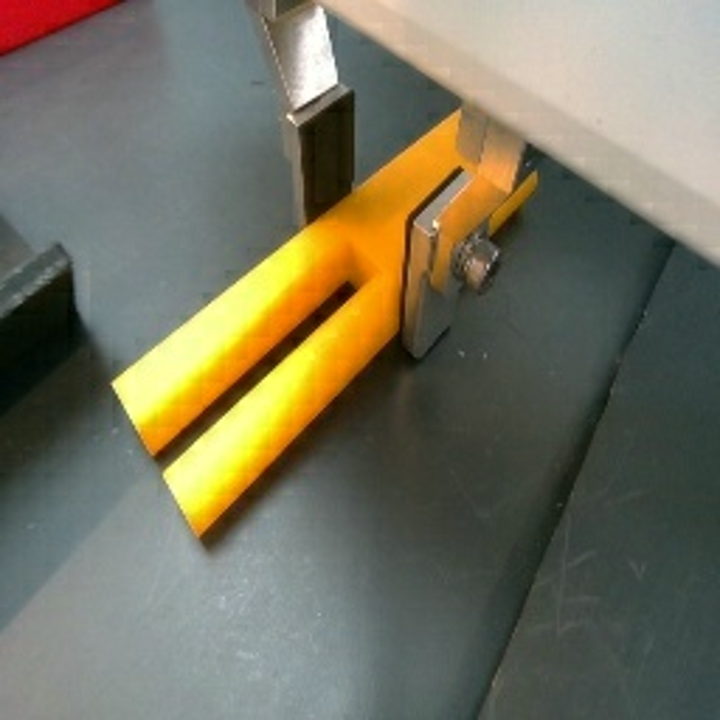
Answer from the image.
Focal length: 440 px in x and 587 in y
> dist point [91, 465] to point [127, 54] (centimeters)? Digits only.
17.9
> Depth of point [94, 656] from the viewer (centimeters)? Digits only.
10.0
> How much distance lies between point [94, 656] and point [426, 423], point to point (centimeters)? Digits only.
9.4
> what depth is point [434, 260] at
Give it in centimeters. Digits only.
11.5
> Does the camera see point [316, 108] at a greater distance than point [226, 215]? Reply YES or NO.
NO
